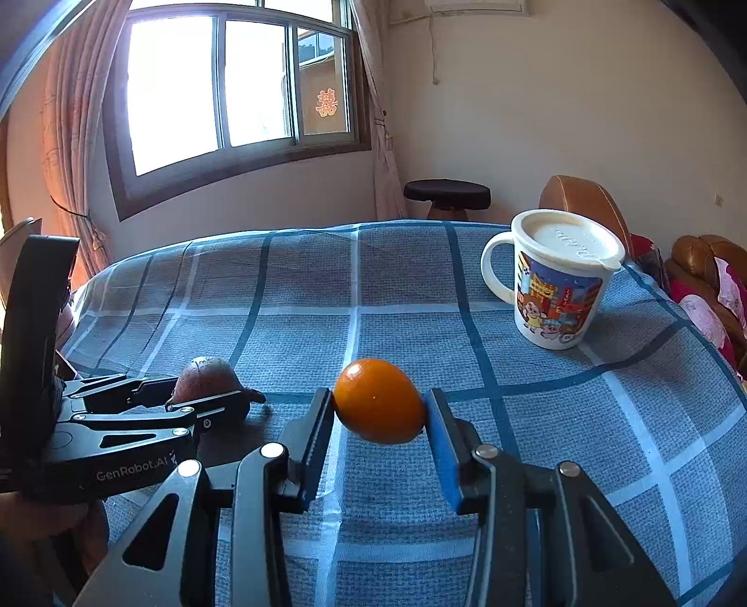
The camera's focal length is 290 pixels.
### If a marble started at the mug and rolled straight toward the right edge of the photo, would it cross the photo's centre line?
no

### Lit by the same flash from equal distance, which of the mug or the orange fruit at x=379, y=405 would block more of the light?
the mug

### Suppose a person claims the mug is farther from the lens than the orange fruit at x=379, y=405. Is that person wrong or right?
right

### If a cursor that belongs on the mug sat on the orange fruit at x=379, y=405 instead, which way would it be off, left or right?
left

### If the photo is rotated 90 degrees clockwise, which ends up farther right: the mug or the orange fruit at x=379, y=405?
the mug

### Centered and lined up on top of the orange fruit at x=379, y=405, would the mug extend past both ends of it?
yes

